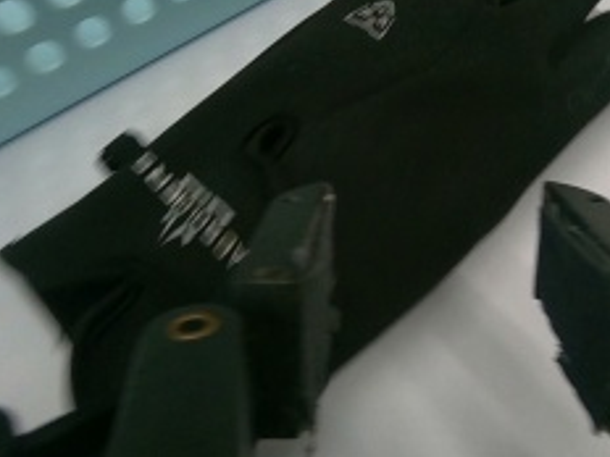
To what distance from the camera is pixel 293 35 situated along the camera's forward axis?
17.1 cm

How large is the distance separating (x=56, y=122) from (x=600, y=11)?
18.0 cm

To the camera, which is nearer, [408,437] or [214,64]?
[408,437]

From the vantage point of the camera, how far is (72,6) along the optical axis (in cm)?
16.5

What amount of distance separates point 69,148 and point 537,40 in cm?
14.3

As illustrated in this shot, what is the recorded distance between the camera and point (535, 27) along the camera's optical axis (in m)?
0.153

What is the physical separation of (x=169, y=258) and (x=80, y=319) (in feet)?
0.072

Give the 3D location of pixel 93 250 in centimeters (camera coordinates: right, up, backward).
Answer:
(-4.9, -0.5, -14.5)

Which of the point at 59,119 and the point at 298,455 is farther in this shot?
the point at 59,119

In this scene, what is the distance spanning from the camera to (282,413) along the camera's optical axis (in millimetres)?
77

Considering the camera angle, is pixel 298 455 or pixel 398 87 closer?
pixel 298 455

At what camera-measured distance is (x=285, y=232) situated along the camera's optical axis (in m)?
0.085

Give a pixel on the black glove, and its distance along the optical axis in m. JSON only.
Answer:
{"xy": [385, 132], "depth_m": 0.143}

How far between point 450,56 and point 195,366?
12.1cm

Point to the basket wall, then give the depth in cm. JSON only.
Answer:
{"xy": [30, 1], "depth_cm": 15.8}

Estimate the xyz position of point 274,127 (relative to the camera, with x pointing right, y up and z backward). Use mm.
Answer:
(-7, 27, -152)

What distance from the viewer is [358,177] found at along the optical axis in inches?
5.29

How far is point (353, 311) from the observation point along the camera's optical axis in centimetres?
12.8

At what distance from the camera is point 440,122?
0.147 meters
